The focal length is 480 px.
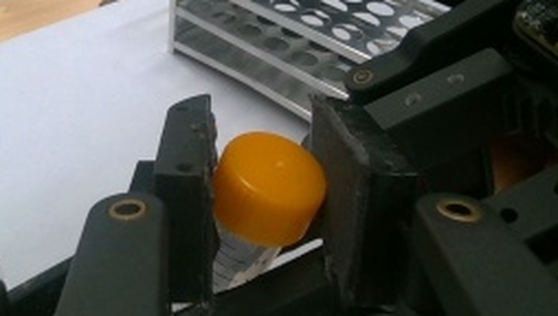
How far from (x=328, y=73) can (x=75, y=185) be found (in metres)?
0.17

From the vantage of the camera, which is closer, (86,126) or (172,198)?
(172,198)

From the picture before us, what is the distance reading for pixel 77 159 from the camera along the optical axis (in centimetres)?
27.6

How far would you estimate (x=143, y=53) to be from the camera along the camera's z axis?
0.36m

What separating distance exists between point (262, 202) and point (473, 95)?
54 mm

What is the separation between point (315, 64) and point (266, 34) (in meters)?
0.04

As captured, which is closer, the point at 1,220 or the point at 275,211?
the point at 275,211

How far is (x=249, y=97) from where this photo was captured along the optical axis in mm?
350

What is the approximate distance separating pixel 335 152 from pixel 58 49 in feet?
1.07

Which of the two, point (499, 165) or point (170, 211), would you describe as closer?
point (170, 211)

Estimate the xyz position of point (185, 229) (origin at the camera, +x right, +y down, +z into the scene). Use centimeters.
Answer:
(-1.5, 1.2, 7.7)

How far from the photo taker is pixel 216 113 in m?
0.33

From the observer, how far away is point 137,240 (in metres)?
0.06

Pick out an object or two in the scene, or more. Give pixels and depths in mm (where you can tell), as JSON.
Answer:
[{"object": "orange cap", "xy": [271, 185], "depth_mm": 91}, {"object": "clear tube", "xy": [231, 264]}]

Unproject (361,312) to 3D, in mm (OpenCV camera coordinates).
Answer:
(16, 31, 102)

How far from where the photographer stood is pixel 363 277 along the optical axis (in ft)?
0.26

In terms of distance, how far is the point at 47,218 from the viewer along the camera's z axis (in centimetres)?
24.3

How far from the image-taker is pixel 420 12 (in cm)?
32.7
